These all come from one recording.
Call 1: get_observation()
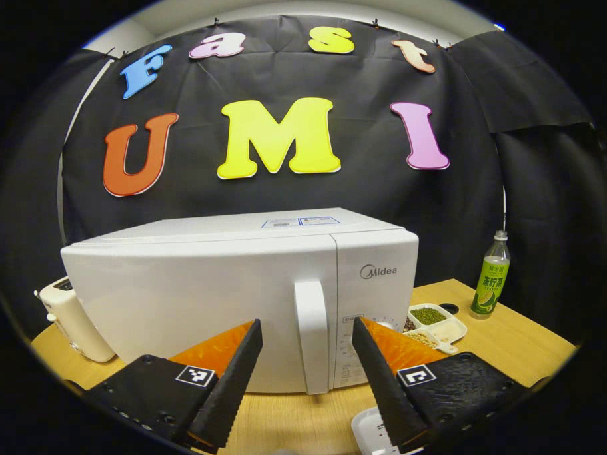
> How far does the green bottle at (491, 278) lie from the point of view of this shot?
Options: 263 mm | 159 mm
263 mm
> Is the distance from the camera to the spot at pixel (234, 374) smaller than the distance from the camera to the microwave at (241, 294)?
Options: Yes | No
Yes
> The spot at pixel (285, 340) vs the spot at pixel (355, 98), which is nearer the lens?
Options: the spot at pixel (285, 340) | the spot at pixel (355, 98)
the spot at pixel (285, 340)
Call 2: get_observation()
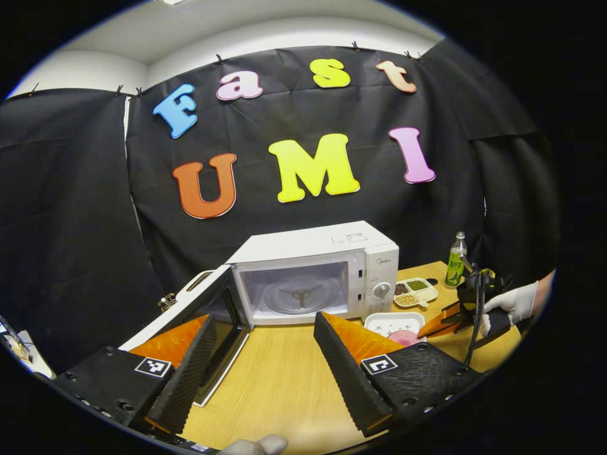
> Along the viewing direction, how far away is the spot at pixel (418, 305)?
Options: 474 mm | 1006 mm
474 mm
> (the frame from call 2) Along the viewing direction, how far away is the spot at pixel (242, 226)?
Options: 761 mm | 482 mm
761 mm
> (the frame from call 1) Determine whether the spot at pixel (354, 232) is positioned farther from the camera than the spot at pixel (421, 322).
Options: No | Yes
No
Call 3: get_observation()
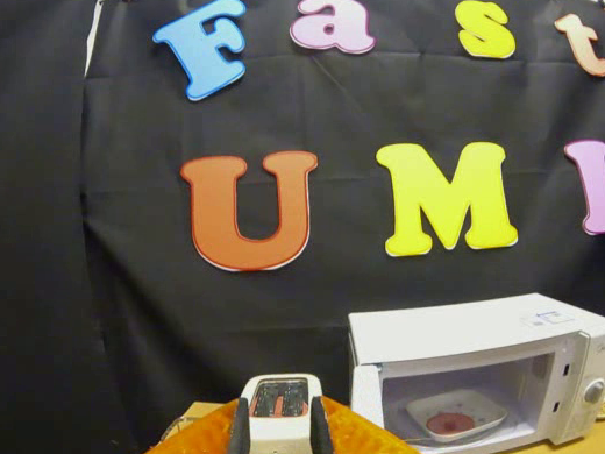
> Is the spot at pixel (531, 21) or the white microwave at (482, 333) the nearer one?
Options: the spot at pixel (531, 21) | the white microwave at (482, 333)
the white microwave at (482, 333)
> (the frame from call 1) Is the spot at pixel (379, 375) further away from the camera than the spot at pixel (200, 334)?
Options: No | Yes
No
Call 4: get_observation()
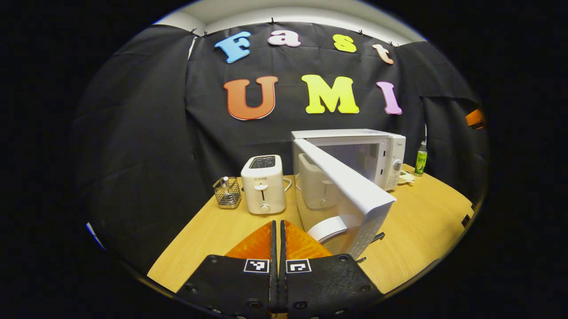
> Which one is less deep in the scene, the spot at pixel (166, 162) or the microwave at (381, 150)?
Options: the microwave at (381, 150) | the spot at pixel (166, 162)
the microwave at (381, 150)
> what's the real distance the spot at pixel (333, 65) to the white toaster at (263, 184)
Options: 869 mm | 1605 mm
869 mm
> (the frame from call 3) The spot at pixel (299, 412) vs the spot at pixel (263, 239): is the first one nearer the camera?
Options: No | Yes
Yes
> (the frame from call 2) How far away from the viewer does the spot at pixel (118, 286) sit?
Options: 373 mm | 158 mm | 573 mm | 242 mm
573 mm
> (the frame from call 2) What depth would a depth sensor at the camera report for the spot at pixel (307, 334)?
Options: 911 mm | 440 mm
440 mm
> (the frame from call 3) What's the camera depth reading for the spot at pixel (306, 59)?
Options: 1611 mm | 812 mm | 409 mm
812 mm
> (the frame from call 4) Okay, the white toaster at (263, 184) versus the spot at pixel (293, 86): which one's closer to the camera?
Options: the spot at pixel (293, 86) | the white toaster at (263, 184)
the white toaster at (263, 184)
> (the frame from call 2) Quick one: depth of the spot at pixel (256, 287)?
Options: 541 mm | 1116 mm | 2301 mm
541 mm
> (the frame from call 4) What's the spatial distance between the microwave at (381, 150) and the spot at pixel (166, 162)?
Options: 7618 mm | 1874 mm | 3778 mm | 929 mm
929 mm
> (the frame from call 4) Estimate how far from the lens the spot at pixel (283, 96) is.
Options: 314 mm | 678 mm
678 mm
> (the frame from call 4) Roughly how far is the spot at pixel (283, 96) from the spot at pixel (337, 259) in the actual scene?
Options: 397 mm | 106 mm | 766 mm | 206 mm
766 mm
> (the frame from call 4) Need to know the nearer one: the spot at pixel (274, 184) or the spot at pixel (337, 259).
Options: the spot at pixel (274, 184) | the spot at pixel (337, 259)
the spot at pixel (337, 259)
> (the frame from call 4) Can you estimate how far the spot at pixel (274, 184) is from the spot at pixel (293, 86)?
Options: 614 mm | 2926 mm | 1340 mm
614 mm
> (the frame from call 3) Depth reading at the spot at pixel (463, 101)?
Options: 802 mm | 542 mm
802 mm
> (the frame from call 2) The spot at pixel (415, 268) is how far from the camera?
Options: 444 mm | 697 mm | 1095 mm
697 mm
